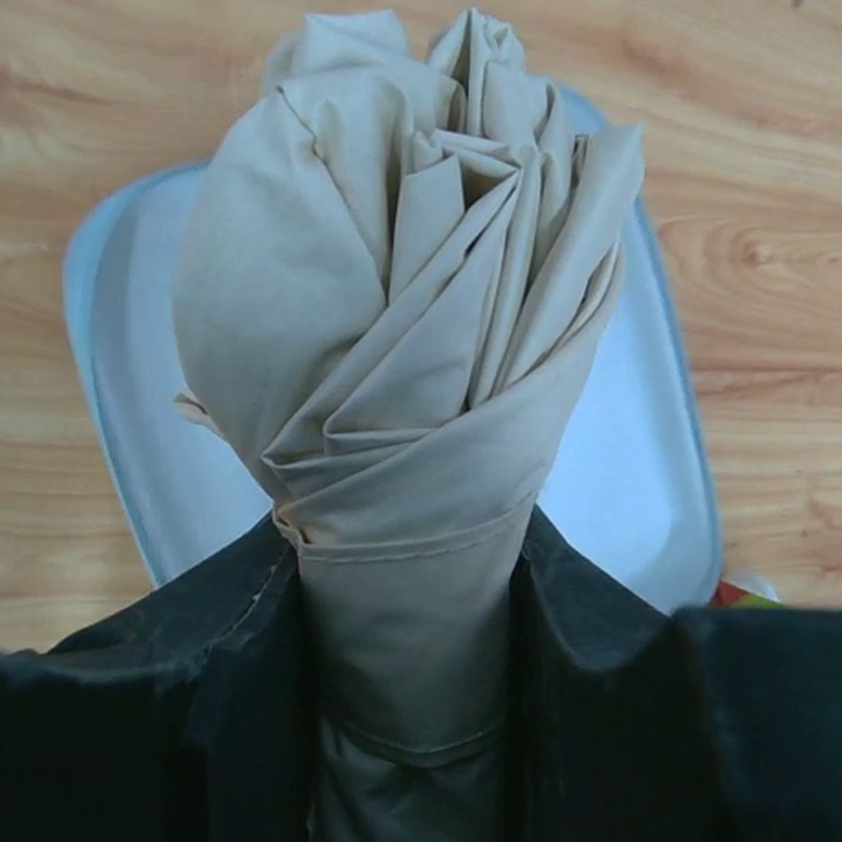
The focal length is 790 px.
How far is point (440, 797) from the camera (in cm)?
10.6
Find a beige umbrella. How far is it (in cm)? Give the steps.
Pixel: (396, 293)
Edge pixels: (185, 377), (551, 458)
Apparent size = √((551 - 185)² + (458 - 377)²) = 375 px
True size ≈ 4.7 cm
Distance from the camera = focal length · true size / apparent size = 790 · 4.7 / 375 = 9.9 cm
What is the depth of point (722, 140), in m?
0.307
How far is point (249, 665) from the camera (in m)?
0.079
